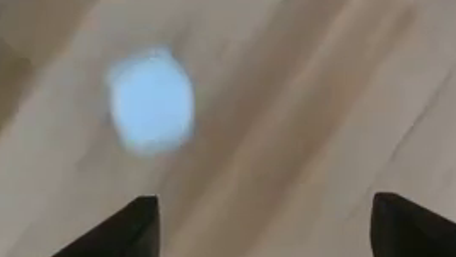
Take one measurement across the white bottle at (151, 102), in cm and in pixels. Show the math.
Actual size: about 4.2 cm
Endpoints: (111, 118), (193, 86)
Size in pixels = sqrt((193 - 111)^2 + (118 - 86)^2) = 88 px
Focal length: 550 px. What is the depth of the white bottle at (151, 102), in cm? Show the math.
Distance = focal length * actual size / size in pixels = 550 * 4.2 / 88 = 26.2 cm
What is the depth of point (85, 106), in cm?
34.0
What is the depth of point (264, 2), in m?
0.35
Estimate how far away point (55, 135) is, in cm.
33.9
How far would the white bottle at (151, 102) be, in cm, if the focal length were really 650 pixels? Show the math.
Distance = focal length * actual size / size in pixels = 650 * 4.2 / 88 = 31.0 cm
